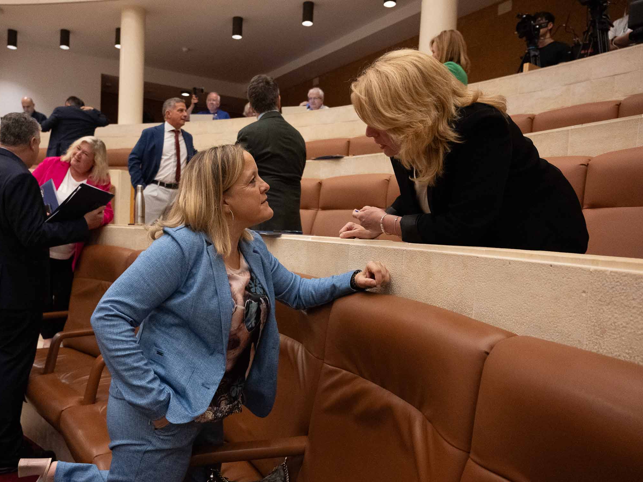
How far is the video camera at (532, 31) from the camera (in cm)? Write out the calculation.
Edges: (516, 26), (548, 25)
Physical size ≈ 29.1 cm
Size in pixels = √((548 − 516)² + (26 − 25)²) = 32 px
Focal length ≈ 520 px
Depth = focal length × physical size / size in pixels = 520 × 29.1 / 32 = 472.9 cm
